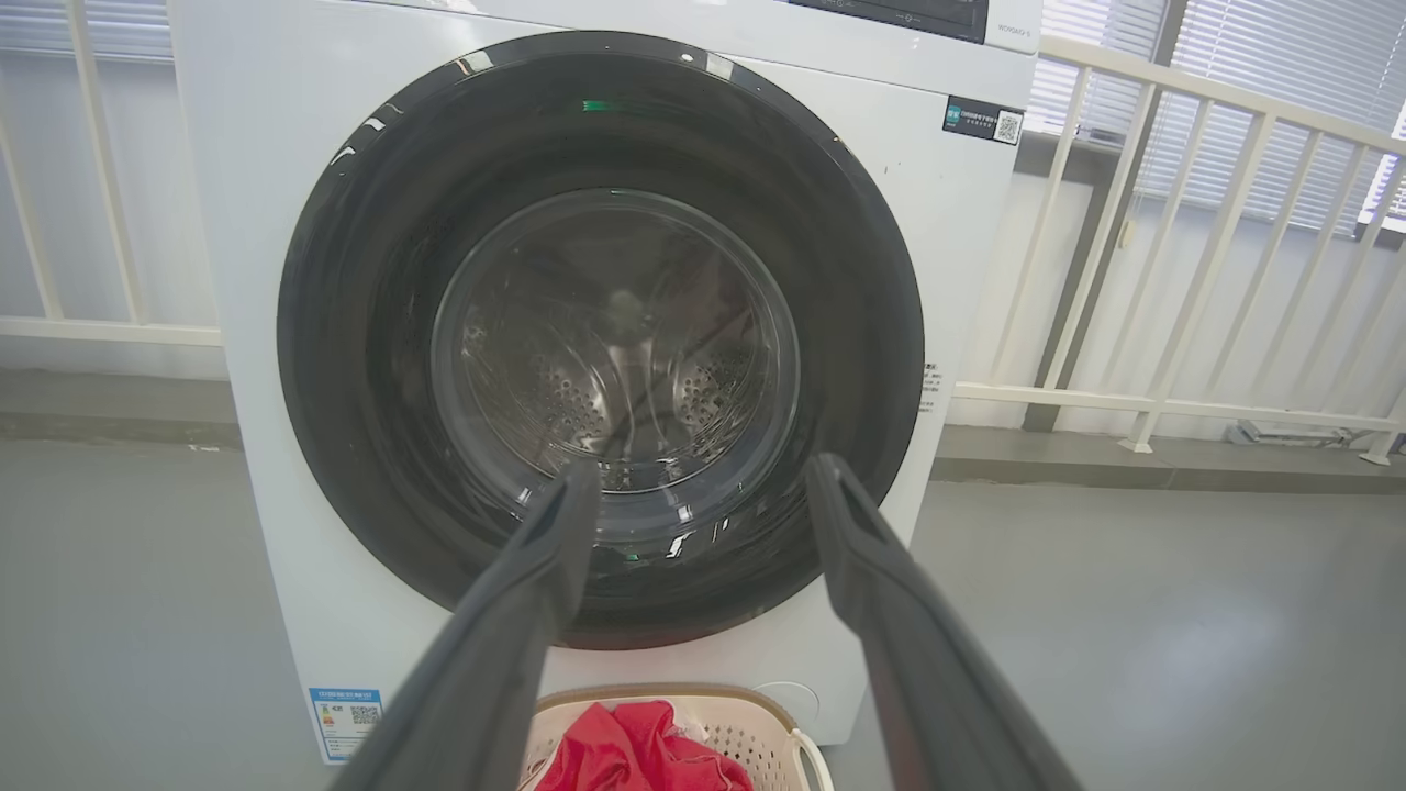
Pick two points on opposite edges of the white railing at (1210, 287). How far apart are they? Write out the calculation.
Real size ≈ 89.9 cm
Opposite edges: (1179, 414), (1259, 96)
Size in pixels = √((1259 - 1179)² + (414 - 96)²) = 328 px
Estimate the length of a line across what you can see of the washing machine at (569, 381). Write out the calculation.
Real size ≈ 59.4 cm
Opposite edges: (231, 381), (952, 381)
Size in pixels = 952 - 231 = 721 px
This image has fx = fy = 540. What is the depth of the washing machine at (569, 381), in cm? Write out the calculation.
Distance from the camera = focal length × real size / size in pixels = 540 × 59.4 / 721 = 44.5 cm
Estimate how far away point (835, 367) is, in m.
0.459
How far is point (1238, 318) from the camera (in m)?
1.569
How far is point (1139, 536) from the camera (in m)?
1.425
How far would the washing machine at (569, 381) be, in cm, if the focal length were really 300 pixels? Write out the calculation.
Distance from the camera = focal length × real size / size in pixels = 300 × 59.4 / 721 = 24.7 cm
